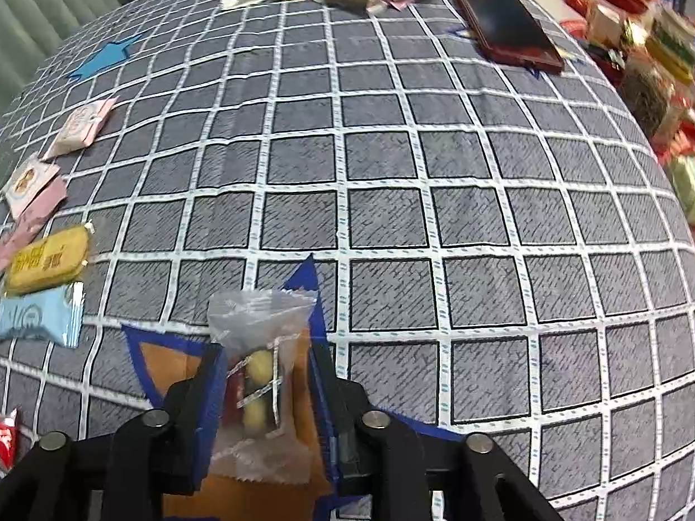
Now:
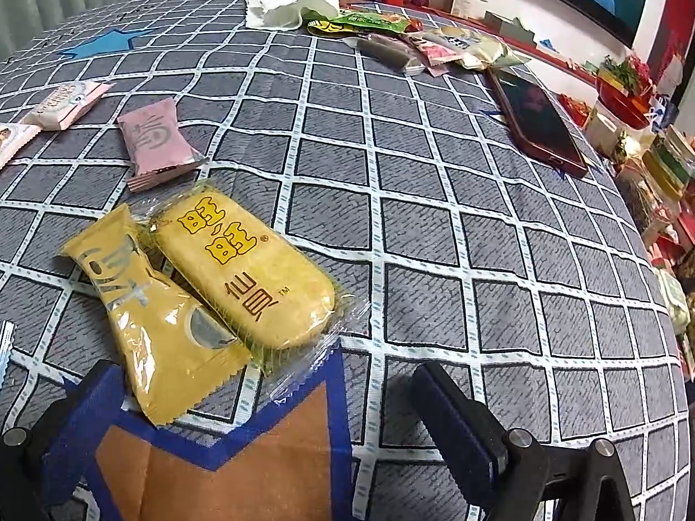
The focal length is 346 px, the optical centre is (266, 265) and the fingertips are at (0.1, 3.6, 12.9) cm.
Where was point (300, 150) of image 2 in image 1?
[276, 112]
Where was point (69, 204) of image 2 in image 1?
[106, 199]
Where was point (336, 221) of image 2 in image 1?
[306, 162]
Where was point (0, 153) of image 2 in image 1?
[28, 191]
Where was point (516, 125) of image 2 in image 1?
[482, 36]
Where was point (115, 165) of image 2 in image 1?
[136, 163]
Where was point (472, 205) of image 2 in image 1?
[431, 123]
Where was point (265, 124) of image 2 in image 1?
[246, 97]
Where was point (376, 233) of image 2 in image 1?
[339, 166]
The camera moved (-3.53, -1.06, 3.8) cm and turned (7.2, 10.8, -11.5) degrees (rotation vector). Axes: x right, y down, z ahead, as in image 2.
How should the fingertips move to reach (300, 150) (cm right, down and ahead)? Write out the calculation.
In image 1: (276, 112)
Lens distortion: small
Corrected for the turn = (276, 112) rotated by (-7.2, -10.8, 11.5) degrees = (237, 159)
Shift in x = 237 - 300 = -63 px
Pixels from centre = 237 - 266 = -29 px
Depth = (focal length * move right - pixels from centre * move ahead) / shift = (346 * (-3.53) - (-29) * 3.8) / (-63) = (-1221.38 - (-110.2)) / (-63) = -1111.18 / (-63) = 17.6 cm
Right of the camera ~ 1.8 cm
Down from the camera ~ -6.1 cm
From the fingertips = (right, down, depth) - fingertips = (1.8, -6.1, 17.6) - (0.1, 3.6, 12.9) = (1.7, -9.7, 4.7) cm
Would closing now pinch that exact spot? no
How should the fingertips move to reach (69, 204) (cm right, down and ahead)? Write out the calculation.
In image 1: (106, 199)
Lens distortion: too large to triangulate
Depth by eye ~ 15.6 cm
Right of the camera ~ -10.2 cm
Down from the camera ~ -3.1 cm
From the fingertips = (right, down, depth) - fingertips = (-10.2, -3.1, 15.6) - (0.1, 3.6, 12.9) = (-10.3, -6.7, 2.7) cm
Would closing now pinch that exact spot? no
